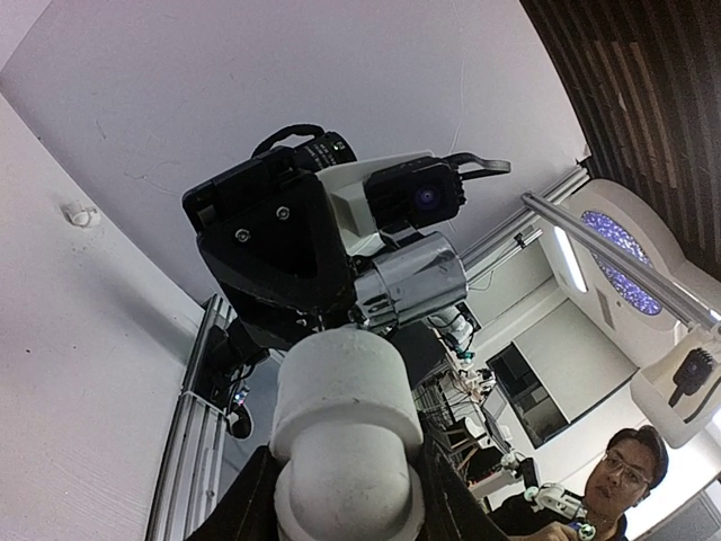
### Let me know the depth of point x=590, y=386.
The camera is 4317 millimeters from point x=590, y=386.

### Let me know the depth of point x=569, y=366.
The camera is 4708 millimeters from point x=569, y=366.

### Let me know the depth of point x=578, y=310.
The camera is 5057 millimeters from point x=578, y=310.

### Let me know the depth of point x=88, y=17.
The camera is 533 millimeters from point x=88, y=17.

